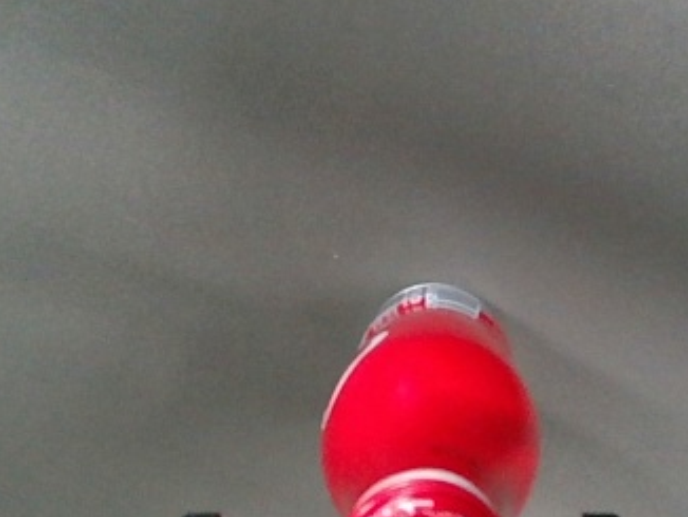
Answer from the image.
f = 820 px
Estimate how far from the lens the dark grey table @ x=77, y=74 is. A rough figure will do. The dark grey table @ x=77, y=74 sits about 30 cm away.
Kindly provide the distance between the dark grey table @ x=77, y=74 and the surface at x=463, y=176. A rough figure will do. roughly 14 cm
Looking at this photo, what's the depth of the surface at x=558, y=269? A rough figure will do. It's about 29 cm away.
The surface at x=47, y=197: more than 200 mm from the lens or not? yes
